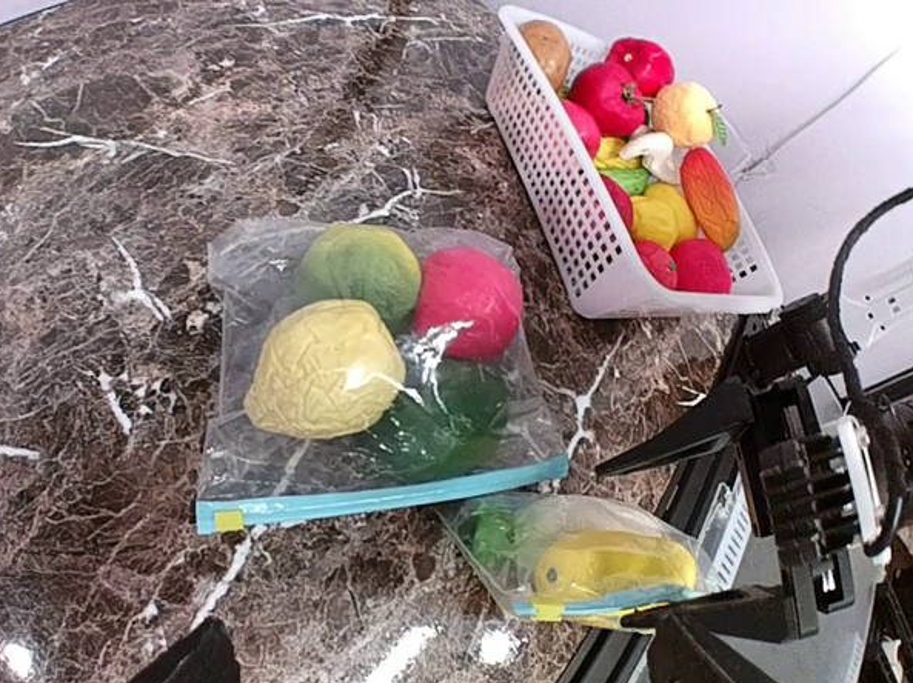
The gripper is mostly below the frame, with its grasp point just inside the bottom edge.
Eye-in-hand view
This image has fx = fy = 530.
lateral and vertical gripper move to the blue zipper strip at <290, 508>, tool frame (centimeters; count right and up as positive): [-8, -8]
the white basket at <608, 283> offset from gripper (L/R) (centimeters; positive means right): 13
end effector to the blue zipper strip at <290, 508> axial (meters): 0.14
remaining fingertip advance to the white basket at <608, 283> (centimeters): 32
